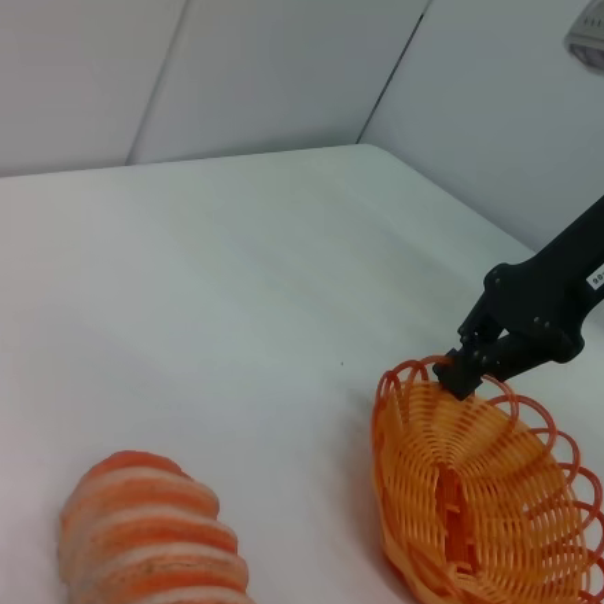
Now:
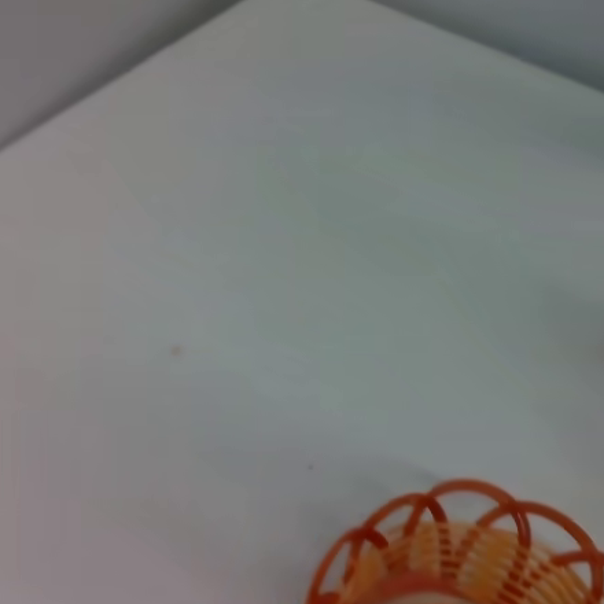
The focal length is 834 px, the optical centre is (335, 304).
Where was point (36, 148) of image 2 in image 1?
[210, 169]
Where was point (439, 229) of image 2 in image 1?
[452, 299]
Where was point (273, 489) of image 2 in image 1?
[331, 370]
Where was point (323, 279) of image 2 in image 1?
[375, 293]
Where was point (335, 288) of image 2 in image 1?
[382, 300]
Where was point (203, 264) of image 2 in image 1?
[303, 259]
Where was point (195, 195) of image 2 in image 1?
[302, 226]
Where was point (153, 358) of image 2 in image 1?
[269, 288]
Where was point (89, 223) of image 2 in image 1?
[238, 215]
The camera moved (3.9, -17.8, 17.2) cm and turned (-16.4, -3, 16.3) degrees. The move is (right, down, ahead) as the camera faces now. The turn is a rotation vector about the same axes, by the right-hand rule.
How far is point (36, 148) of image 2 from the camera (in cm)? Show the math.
Same point in image 1: (210, 169)
Lens distortion: small
With the camera's turn undone = (210, 169) rotated by (16.4, 3, -16.3) degrees = (174, -50)
Disparity in y = -50 - 148 = -198 px
Pixels from centre = -50 - 304 = -354 px
Depth = (focal length * move down - pixels from centre * move ahead) / disparity = (834 * (-17.8) - (-354) * 17.2) / (-198) = (-14845.2 - (-6088.8)) / (-198) = -8756.4 / (-198) = 44.2 cm
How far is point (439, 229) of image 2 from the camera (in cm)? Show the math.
Same point in image 1: (452, 299)
Lens distortion: small
With the camera's turn undone = (452, 299) rotated by (16.4, 3, -16.3) degrees = (462, 13)
Disparity in y = 13 - 229 = -216 px
Pixels from centre = 13 - 304 = -291 px
Depth = (focal length * move down - pixels from centre * move ahead) / disparity = (834 * (-17.8) - (-291) * 17.2) / (-216) = (-14845.2 - (-5005.2)) / (-216) = -9840 / (-216) = 45.6 cm
